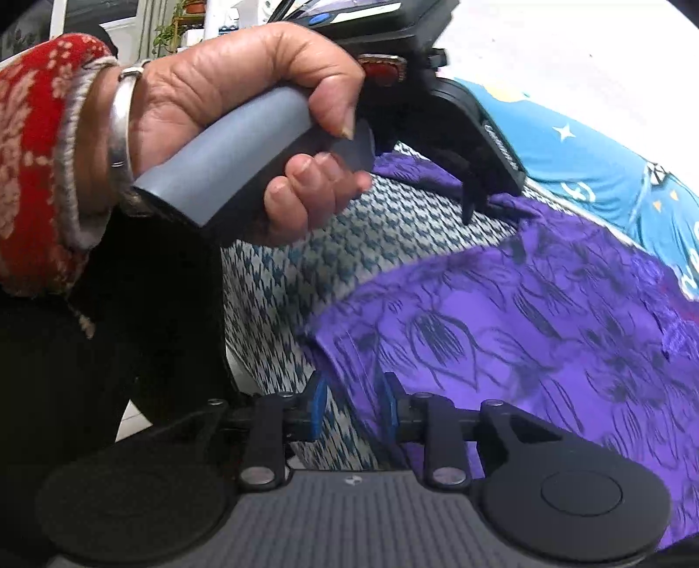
Between the spot at pixel column 437, row 448 and the spot at pixel column 465, row 60, the lens is nearest to the spot at pixel column 437, row 448.
From where the picture was taken, the spot at pixel column 122, row 491 is about 0.043m away.
The z-distance from the camera to the spot at pixel column 253, row 220 is 0.114m.
